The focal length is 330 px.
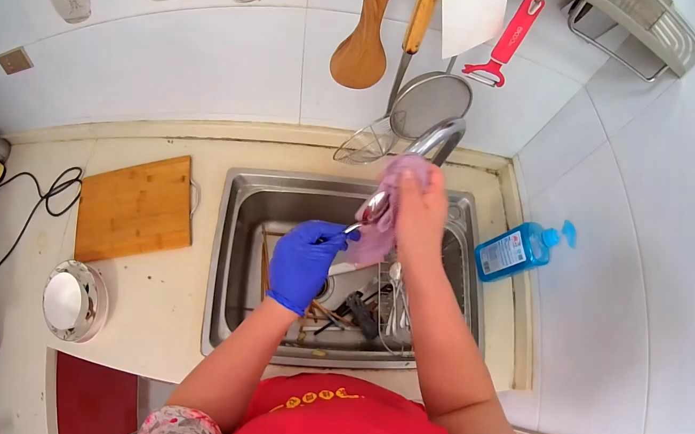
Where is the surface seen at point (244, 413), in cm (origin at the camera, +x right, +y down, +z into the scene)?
(-12.5, 23.6, 33.2)

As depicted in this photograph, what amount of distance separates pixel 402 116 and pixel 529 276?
0.486 m

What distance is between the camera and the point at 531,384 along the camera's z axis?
1.939 ft

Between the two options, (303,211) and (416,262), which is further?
(303,211)

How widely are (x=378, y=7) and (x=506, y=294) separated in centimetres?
68.0

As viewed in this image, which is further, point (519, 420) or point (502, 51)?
point (519, 420)

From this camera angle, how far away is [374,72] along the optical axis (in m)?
0.409

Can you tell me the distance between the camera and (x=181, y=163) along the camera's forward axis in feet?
2.374

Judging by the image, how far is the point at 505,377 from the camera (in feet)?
2.147

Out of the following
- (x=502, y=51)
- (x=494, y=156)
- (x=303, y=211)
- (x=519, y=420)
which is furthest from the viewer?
(x=303, y=211)

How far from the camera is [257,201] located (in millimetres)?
814

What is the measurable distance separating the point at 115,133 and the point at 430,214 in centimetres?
80.0

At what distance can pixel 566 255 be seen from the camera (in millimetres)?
573

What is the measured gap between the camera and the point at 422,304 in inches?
13.96

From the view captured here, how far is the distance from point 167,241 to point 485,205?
783 millimetres

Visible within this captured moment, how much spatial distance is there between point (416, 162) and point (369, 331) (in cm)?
56.8

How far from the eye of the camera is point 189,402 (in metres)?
0.313

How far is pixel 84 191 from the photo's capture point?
0.636 m

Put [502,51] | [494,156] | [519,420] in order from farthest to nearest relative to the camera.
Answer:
1. [494,156]
2. [519,420]
3. [502,51]

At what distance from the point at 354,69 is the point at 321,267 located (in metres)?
0.256

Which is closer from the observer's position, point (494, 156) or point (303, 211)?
point (494, 156)

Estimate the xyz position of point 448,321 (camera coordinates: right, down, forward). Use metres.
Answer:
(0.113, 0.116, 0.342)

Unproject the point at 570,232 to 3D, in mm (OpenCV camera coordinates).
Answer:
(413, 22, 508)
